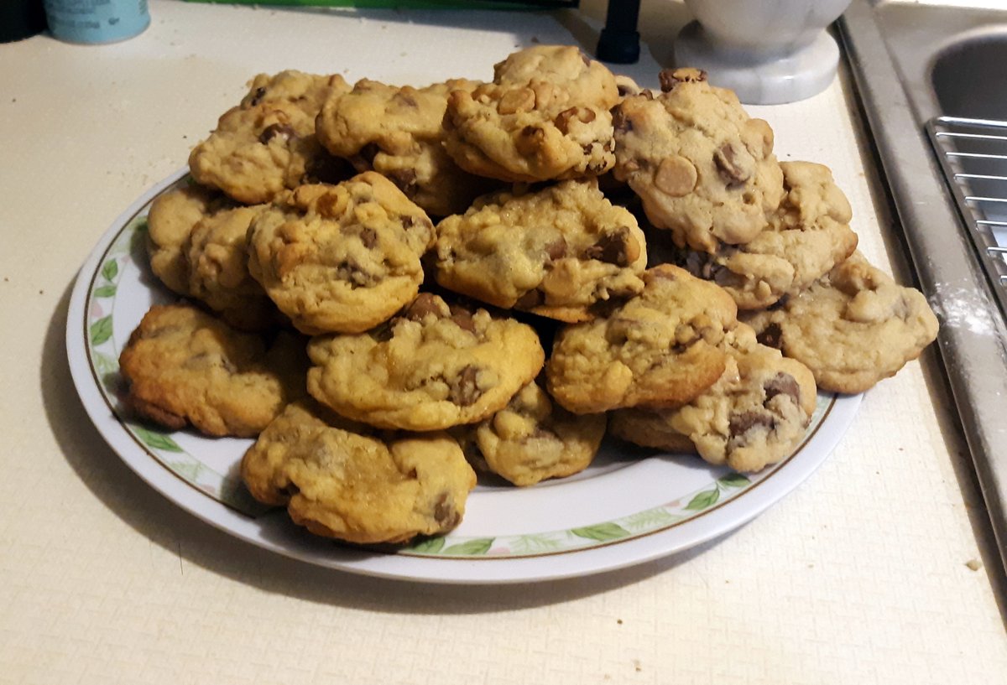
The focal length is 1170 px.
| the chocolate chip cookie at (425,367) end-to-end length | 7.6 cm |
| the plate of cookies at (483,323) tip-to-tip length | 29.0 cm |
